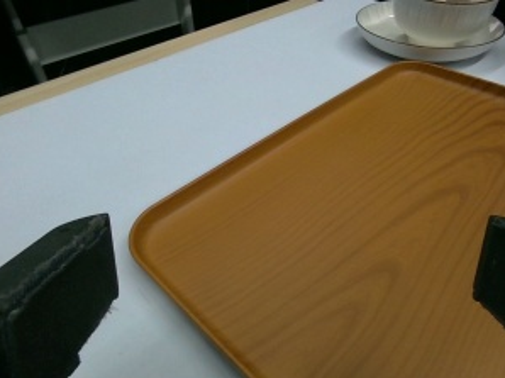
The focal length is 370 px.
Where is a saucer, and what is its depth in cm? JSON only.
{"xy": [380, 31], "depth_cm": 48.4}
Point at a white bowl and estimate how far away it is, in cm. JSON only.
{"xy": [438, 22], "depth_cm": 41.4}
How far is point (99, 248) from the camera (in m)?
0.07
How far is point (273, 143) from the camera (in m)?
0.32
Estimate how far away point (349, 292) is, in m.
0.22
